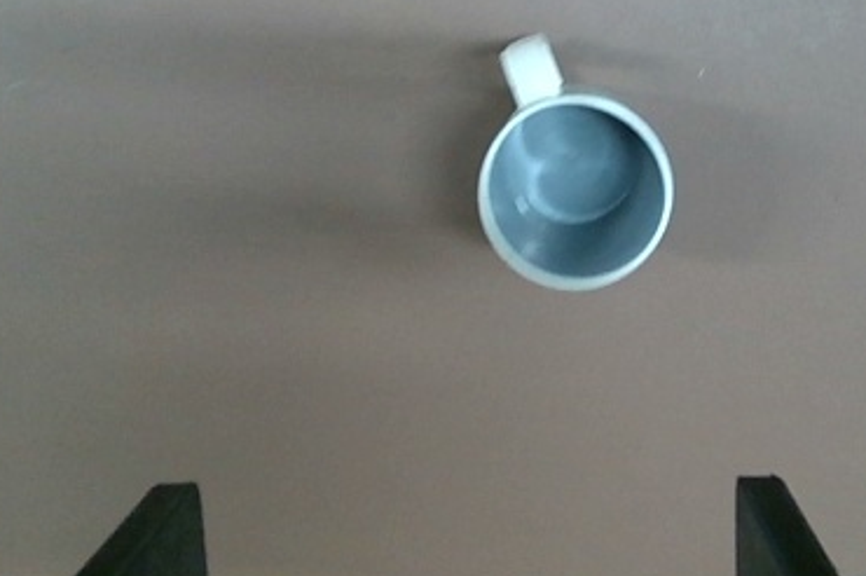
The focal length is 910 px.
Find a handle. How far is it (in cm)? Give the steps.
Pixel: (530, 64)
Endpoints: (519, 39), (542, 98)
Apparent span = √((542 - 519)² + (98 - 39)²) = 63 px
Actual span ≈ 3.2 cm
Distance from the camera = focal length × actual span / apparent span = 910 × 3.2 / 63 = 46.2 cm
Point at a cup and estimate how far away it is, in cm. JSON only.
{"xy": [576, 172], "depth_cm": 46.6}
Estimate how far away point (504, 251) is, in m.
0.394
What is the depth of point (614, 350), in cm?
49.5
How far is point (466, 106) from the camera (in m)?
0.474
